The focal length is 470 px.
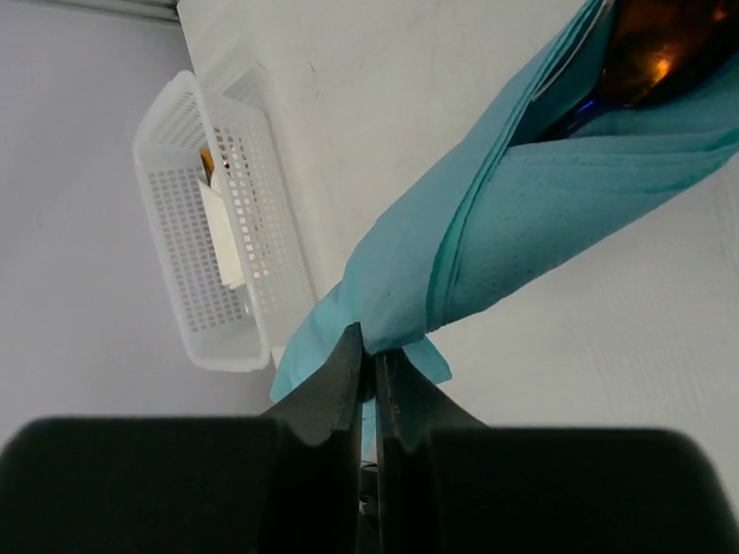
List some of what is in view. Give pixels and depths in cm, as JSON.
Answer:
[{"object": "teal roll", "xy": [516, 217], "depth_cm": 11.3}]

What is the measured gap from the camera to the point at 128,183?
694 mm

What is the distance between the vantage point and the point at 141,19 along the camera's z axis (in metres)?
0.739

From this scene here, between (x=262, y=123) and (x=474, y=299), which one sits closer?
(x=474, y=299)

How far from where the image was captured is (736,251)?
28.1 cm

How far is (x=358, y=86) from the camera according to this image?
0.481m

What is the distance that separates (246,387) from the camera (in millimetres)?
782

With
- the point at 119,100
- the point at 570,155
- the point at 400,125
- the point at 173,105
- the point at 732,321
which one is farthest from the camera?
the point at 119,100

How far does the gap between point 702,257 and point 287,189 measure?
17.91 inches

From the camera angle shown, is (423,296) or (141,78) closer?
(423,296)

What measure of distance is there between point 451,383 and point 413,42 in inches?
12.86

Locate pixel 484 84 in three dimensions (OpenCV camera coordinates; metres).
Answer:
(0.093, -0.157, 0.379)

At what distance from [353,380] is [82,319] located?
65.5 cm

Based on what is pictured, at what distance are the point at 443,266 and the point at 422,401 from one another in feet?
0.136

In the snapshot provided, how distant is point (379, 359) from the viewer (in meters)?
0.114

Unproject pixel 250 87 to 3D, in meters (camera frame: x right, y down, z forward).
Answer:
(-0.158, -0.251, 0.620)

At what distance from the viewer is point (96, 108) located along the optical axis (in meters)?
0.677

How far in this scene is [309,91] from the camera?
1.757 feet
